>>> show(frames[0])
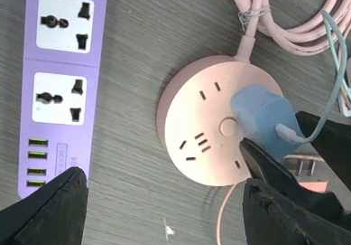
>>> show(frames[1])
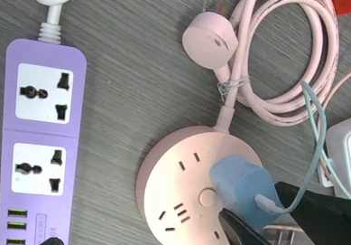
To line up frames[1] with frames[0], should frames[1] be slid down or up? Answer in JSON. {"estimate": "up"}
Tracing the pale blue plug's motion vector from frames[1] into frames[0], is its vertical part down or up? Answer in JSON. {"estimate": "up"}
